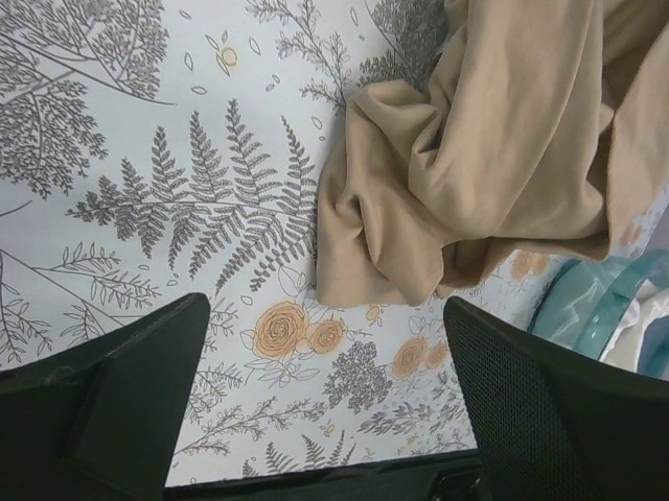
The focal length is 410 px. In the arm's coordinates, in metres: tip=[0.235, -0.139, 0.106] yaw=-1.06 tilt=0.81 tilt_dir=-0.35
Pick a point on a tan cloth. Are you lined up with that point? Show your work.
Tan cloth: at (533, 148)
Spot straight below the gripper: (217, 237)
Gap right in the picture ~ 0.161 m
Gap up in the picture ~ 0.040 m
Picture right, in the arm's axes = (cos(yaw), sin(yaw)) = (cos(-1.06), sin(-1.06)) = (0.489, -0.872)
Picture up, in the arm's axes = (-sin(yaw), cos(yaw)) = (0.872, 0.489)
Move = gap right * picture right + gap up * picture up = 0.161 * (0.489, -0.872) + 0.040 * (0.872, 0.489) = (0.114, -0.121) m
Goal = tip + move = (0.235, -0.139) + (0.114, -0.121) = (0.349, -0.260) m
Length of the move = sqrt(0.114**2 + (-0.121)**2) = 0.166 m
Lined up (within 0.02 m)? 0.166 >= 0.02, so no
